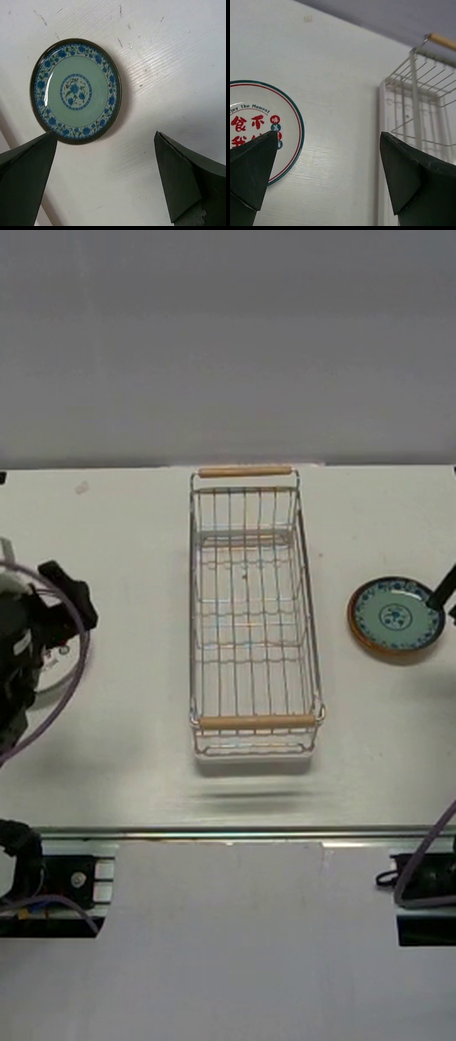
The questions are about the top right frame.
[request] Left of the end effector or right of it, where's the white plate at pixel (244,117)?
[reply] left
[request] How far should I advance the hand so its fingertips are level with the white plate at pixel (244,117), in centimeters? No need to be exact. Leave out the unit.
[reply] 13
